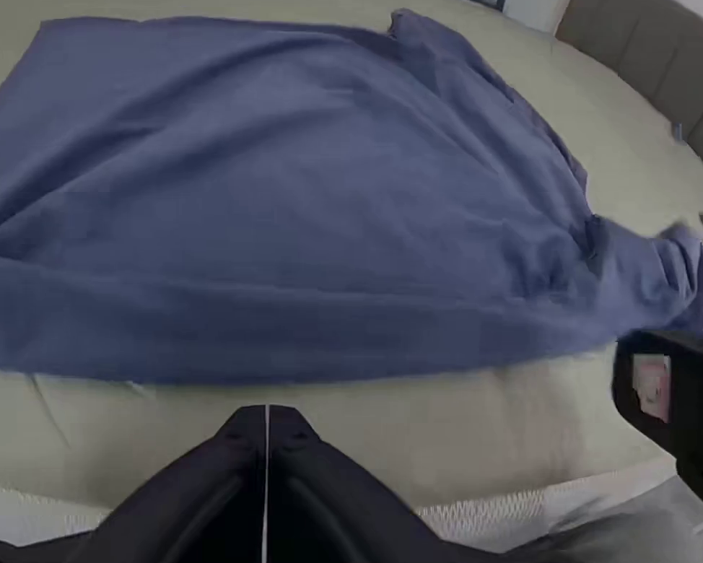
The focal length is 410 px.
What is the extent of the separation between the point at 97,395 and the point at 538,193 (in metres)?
0.381

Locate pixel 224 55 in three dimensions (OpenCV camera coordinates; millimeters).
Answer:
(-116, -217, 337)

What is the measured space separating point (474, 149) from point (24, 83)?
0.435 m

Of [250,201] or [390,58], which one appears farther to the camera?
[390,58]

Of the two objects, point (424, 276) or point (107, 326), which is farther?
point (424, 276)

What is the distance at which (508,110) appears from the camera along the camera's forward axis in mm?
428

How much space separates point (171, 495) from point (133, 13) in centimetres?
56.2

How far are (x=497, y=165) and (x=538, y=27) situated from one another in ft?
3.838

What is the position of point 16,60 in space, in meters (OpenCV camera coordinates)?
(-0.340, -0.228, 0.279)

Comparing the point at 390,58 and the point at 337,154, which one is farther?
the point at 390,58

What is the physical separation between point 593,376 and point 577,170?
0.255 metres

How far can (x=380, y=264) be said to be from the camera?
0.256 metres

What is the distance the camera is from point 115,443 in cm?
16.2

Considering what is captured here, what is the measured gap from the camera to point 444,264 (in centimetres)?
27.1

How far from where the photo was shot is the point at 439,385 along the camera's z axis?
0.227 metres

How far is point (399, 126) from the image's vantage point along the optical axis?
1.169 feet

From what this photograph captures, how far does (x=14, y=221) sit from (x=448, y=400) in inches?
11.03

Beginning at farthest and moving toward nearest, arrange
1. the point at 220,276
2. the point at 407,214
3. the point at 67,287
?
the point at 407,214
the point at 220,276
the point at 67,287

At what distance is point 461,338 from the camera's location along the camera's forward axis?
0.230 meters

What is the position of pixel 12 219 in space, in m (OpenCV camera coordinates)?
(-0.206, -0.034, 0.189)

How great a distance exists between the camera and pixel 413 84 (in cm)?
41.3

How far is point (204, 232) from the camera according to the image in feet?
0.766

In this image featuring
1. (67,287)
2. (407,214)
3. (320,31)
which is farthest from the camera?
(320,31)
